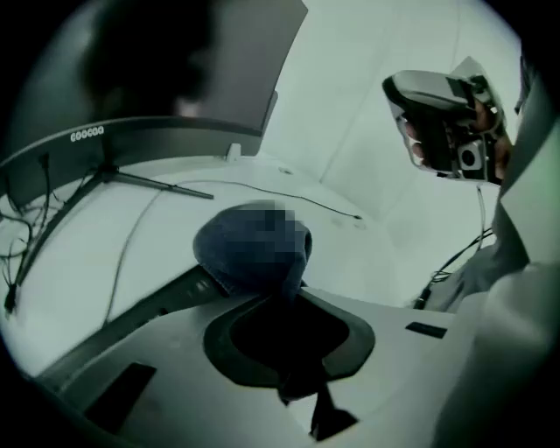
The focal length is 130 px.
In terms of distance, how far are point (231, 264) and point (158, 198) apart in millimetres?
176

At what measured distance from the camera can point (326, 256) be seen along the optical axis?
0.204 metres

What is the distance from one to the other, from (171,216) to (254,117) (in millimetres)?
244

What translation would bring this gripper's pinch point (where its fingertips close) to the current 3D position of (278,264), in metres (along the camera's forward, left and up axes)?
(-0.010, 0.010, 0.021)

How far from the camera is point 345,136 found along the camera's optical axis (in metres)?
0.451

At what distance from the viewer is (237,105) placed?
184 millimetres

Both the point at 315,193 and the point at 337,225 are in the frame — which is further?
the point at 315,193

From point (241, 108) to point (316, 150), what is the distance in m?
0.420

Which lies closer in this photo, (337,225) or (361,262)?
(361,262)

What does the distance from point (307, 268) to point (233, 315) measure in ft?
0.424

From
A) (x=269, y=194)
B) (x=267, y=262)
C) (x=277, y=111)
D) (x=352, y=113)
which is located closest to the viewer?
(x=267, y=262)

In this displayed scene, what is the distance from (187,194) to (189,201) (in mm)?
20

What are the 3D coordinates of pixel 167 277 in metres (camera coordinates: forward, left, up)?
(0.097, 0.108, -0.052)

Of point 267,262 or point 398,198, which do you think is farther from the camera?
point 398,198

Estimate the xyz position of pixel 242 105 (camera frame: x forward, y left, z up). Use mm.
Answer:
(191, 71, 218)

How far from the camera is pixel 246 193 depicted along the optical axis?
0.263 meters

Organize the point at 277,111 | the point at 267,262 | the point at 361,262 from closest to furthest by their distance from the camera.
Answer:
the point at 267,262 → the point at 361,262 → the point at 277,111

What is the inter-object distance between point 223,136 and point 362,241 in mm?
453

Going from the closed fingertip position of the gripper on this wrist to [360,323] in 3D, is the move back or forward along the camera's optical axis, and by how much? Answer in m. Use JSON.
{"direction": "back", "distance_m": 0.061}

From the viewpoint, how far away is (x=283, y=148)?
1.954 ft

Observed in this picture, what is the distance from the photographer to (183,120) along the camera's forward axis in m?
0.135

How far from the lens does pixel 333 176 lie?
0.534 meters

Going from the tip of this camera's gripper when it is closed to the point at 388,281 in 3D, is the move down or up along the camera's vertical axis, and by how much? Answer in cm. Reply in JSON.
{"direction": "down", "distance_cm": 6.3}

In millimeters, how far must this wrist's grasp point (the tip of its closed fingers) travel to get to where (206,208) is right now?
164

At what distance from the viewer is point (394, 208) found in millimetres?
448

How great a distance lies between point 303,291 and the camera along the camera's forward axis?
8.8 centimetres

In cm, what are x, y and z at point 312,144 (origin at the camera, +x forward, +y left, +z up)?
(52.6, -13.9, 34.7)
